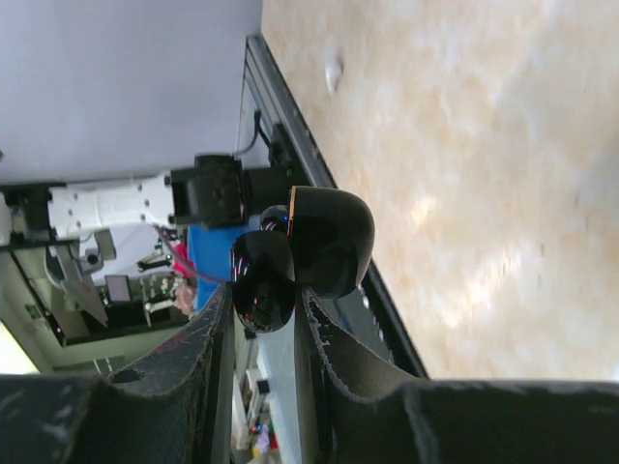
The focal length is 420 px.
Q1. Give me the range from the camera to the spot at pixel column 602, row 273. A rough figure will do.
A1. 19 cm

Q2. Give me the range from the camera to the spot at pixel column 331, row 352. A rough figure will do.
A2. 9 cm

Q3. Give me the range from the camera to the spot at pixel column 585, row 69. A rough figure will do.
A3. 18 cm

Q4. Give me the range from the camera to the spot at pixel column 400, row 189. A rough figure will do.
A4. 32 cm

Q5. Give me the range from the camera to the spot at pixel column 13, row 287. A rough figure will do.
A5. 432 cm

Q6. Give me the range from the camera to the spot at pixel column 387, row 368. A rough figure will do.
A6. 8 cm

